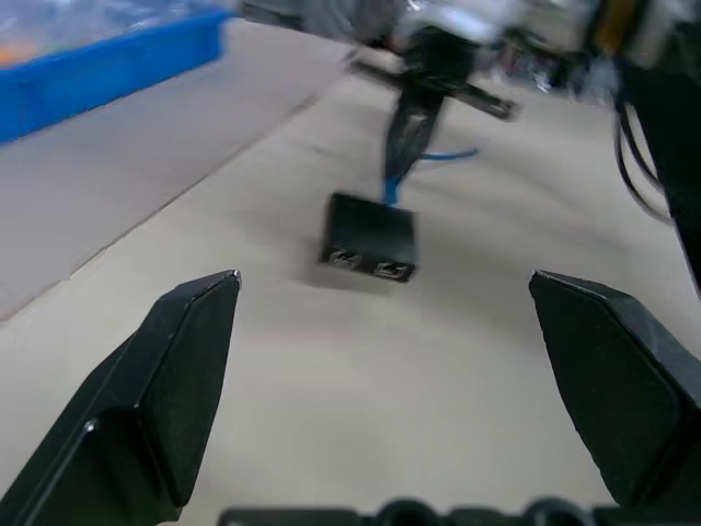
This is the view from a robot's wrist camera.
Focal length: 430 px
Question: What's the depth to point 195,166? Reply in plain English.
Answer: The depth of point 195,166 is 0.365m.

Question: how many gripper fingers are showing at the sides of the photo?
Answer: two

Question: Find the distance between point 536,208 and the camera. Reply in plain English.
Answer: The camera is separated from point 536,208 by 0.365m.

Question: I want the depth gap: how far behind point 598,49 is point 577,221? Reply in plain English.
Answer: Relative to point 598,49, point 577,221 is further back by 0.086m.

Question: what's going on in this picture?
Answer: a wrist camera looks out between two black gripper fingers at a pale table, where another robot arm is by a small black box with ports and a blue cable, with a blue bin off to the left.

Question: What distance is the box at 371,235 from the camera at? Reply in plain English.
Answer: The estimated depth of the box at 371,235 from the camera is 0.259m.

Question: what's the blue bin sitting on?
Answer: it's sitting on the pale surface at the upper left.

